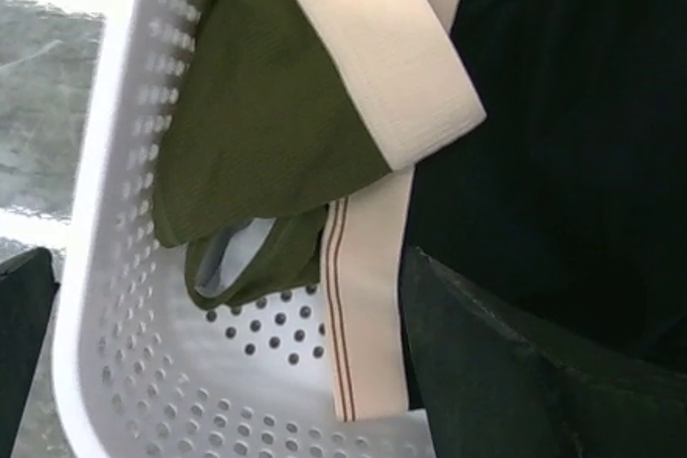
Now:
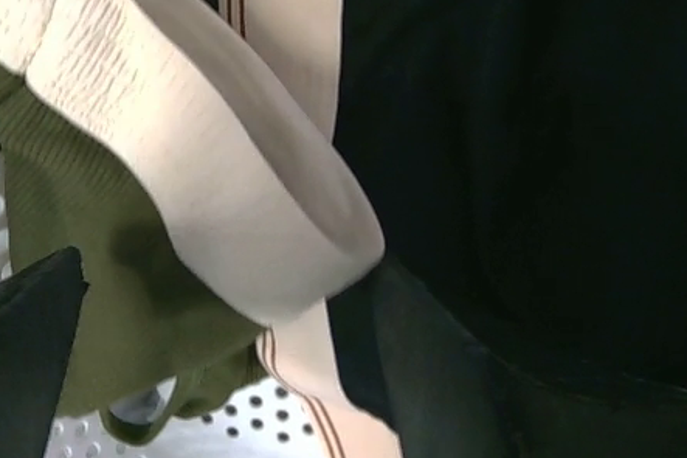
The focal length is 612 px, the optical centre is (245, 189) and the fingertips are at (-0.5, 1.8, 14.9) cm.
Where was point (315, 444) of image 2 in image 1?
[321, 366]
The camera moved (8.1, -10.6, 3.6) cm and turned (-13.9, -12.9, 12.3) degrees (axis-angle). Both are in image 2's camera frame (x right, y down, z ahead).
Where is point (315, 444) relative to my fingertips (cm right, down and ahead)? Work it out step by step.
In image 1: (321, 366)
Lens distortion: small
Without the rotation = (321, 366) rotated by (13.9, 12.9, -12.3) degrees = (483, 184)
Parallax in y = 184 - 444 = -260 px
Pixels from centre = 184 - 189 = -5 px
Depth = (focal length * move down - pixels from centre * move ahead) / parallax = (612 * (-10.6) - (-5) * 3.6) / (-260) = (-6487.2 - (-18)) / (-260) = -6469.2 / (-260) = 24.9 cm
Right of the camera = (x - centre x) * depth / focal length = (315 - 245) * 24.9 / 612 = 2.8 cm
Down from the camera = (y - centre y) * depth / focal length = (444 - 189) * 24.9 / 612 = 10.4 cm
Offset = (right, down, depth) - fingertips = (2.8, 10.4, 24.9) - (-0.5, 1.8, 14.9) = (3.3, 8.6, 10.0) cm
Between the fingers? no
